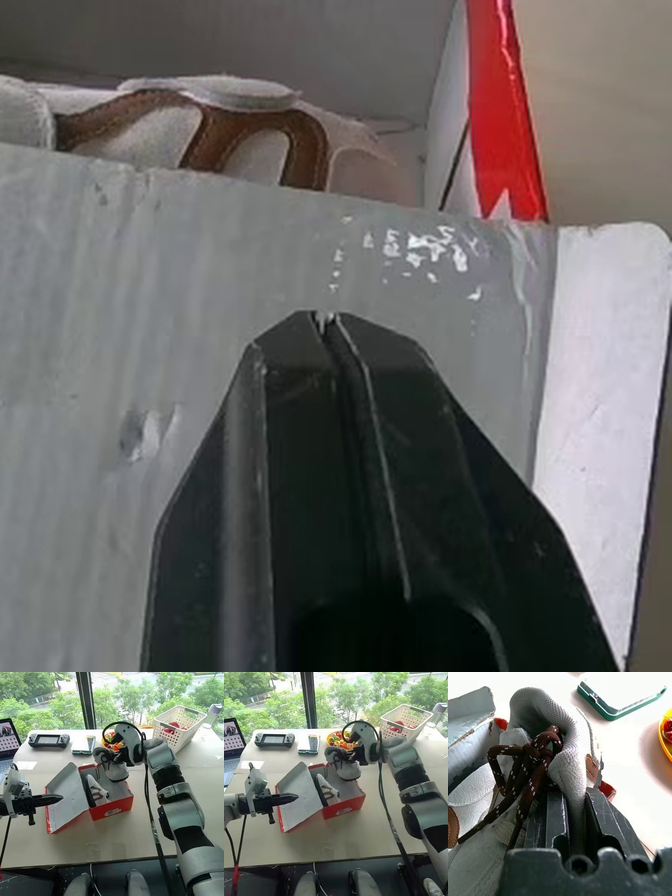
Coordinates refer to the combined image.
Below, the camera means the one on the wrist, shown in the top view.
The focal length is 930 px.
Say whether the surface at (x=10, y=302) is located less than 6in from the camera that shot this.
yep
Say whether the surface at (x=572, y=315) is located less than 2in from the camera that shot this.
nope
Say whether the surface at (x=159, y=267) is located less than 2in from the camera that shot this.
nope
